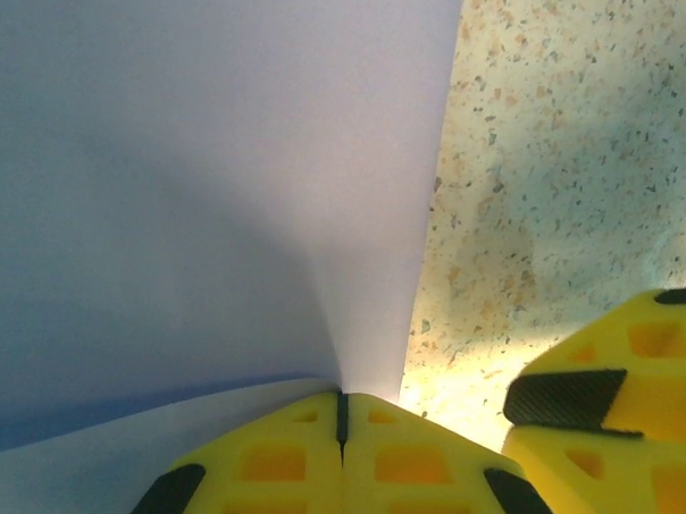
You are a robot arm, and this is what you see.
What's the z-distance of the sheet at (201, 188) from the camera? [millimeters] 70 millimeters
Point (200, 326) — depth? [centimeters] 7.7 centimeters
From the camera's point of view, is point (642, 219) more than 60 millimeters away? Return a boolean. True
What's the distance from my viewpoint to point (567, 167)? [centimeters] 11.2 centimeters
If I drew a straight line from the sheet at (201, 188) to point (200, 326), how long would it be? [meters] 0.024 meters
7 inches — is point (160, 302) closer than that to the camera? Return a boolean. True
